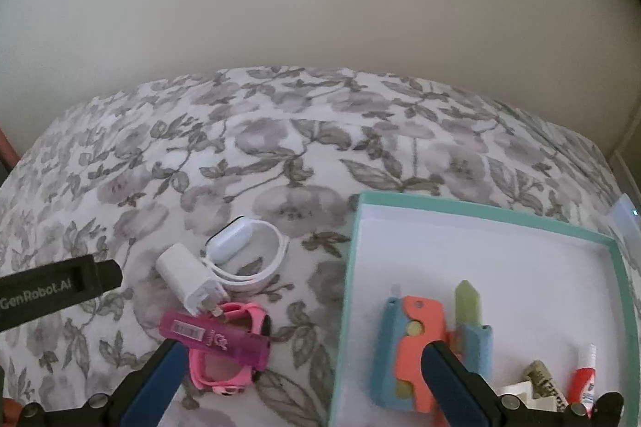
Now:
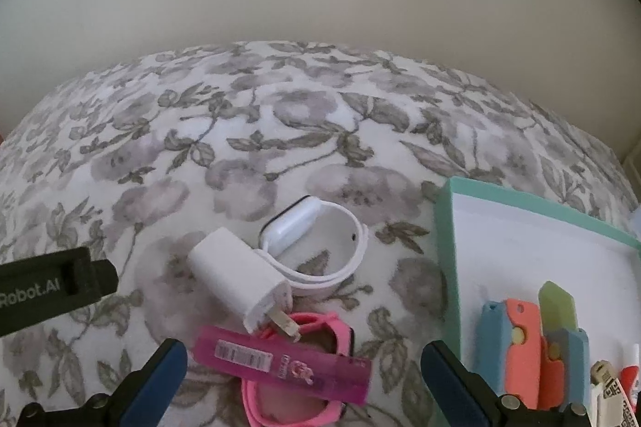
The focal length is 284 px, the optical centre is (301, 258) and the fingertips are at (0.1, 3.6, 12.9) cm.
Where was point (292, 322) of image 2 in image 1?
[218, 307]
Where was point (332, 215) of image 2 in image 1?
[263, 230]
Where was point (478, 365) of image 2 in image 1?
[376, 352]
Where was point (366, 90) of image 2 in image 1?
[319, 113]
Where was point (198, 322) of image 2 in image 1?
[168, 310]
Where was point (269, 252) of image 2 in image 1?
[211, 259]
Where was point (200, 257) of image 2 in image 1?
[162, 263]
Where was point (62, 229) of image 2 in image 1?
[75, 243]
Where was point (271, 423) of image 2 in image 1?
[208, 382]
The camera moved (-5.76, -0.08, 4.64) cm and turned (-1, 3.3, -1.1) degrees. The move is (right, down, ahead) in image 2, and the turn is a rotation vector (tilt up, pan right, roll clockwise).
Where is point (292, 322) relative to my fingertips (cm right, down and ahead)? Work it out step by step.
Match in image 1: (218, 307)
Lens distortion: small
Without the rotation = (218, 307) rotated by (1, -3.3, 1.1) degrees = (199, 301)
Parallax in x = 199 − 292 = -93 px
Pixels from centre = 199 − 301 = -102 px
Depth = (focal length × move right − pixels from centre × move ahead) / parallax = (284 × (-5.76) − (-102) × 4.64) / (-93) = (-1635.84 − (-473.28)) / (-93) = -1162.56 / (-93) = 12.5 cm
Right of the camera = (x − centre x) × depth / focal length = (292 − 301) × 12.5 / 284 = -0.4 cm
Down from the camera = (y − centre y) × depth / focal length = (322 − 258) × 12.5 / 284 = 2.8 cm
From the fingertips = (right, down, depth) − fingertips = (-0.4, 2.8, 12.5) − (0.1, 3.6, 12.9) = (-0.5, -0.8, -0.4) cm
Would closing now pinch that exact spot? yes
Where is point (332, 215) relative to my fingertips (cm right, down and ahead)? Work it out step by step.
Match in image 1: (263, 230)
Lens distortion: small
Without the rotation = (263, 230) rotated by (1, -3.3, 1.1) degrees = (247, 224)
Parallax in x = 247 − 332 = -85 px
Pixels from centre = 247 − 301 = -54 px
Depth = (focal length × move right − pixels from centre × move ahead) / parallax = (284 × (-5.76) − (-54) × 4.64) / (-85) = (-1635.84 − (-250.56)) / (-85) = -1385.28 / (-85) = 16.3 cm
Right of the camera = (x − centre x) × depth / focal length = (332 − 301) × 16.3 / 284 = 1.8 cm
Down from the camera = (y − centre y) × depth / focal length = (215 − 258) × 16.3 / 284 = -2.5 cm
From the fingertips = (right, down, depth) − fingertips = (1.8, -2.5, 16.3) − (0.1, 3.6, 12.9) = (1.7, -6.1, 3.4) cm
Would closing now pinch that exact spot? no
